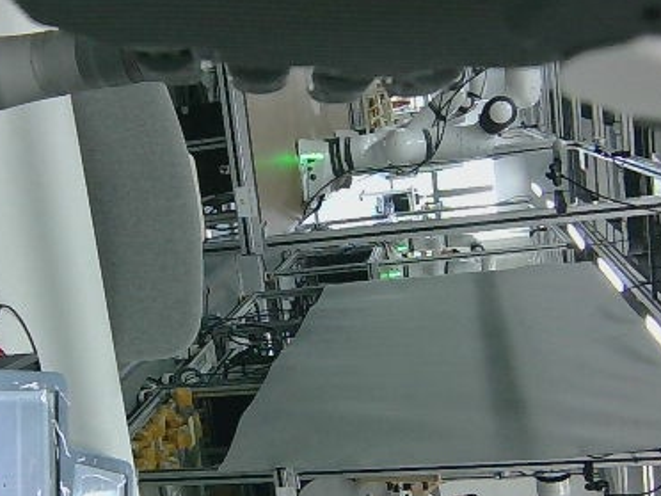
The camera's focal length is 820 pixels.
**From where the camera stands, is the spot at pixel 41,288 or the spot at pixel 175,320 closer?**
spot at pixel 41,288

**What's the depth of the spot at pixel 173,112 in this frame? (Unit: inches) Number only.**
48.7

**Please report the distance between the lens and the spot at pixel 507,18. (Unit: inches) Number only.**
3.8

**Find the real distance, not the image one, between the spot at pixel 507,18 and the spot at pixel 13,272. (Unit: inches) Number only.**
36.0

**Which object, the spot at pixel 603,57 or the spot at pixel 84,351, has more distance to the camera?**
spot at pixel 84,351

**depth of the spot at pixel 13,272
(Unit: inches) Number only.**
36.3

